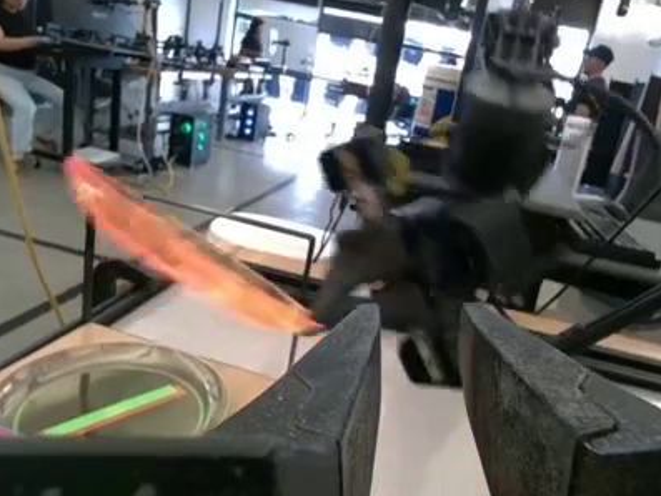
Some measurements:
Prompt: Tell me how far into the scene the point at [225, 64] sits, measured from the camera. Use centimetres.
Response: 497 cm, roughly.

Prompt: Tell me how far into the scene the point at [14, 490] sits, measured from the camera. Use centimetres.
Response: 4 cm, roughly.

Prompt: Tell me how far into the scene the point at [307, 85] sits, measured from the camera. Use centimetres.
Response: 513 cm, roughly.

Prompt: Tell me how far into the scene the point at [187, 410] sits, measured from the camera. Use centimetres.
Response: 43 cm, roughly.

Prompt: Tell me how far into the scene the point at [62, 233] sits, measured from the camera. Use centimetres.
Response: 305 cm, roughly.

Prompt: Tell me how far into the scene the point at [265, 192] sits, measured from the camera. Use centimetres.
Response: 438 cm, roughly.

